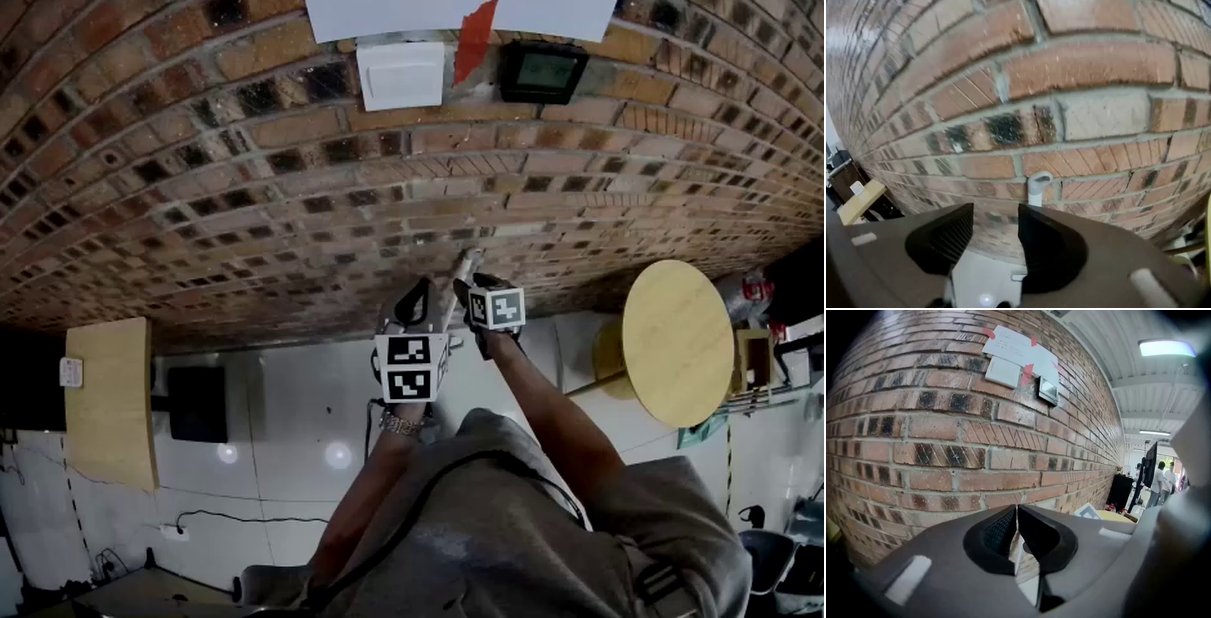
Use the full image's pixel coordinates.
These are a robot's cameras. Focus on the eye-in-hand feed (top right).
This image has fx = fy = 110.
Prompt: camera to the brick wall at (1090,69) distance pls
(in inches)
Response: ~3.7in

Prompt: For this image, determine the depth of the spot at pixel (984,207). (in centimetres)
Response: ~26.7cm

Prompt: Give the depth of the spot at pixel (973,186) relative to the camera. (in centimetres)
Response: ~22.6cm

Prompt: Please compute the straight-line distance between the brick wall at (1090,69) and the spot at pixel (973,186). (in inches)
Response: ~10.3in

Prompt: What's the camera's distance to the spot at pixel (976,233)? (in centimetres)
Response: ~40.8cm

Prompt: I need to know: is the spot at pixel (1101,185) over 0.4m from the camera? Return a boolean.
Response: False

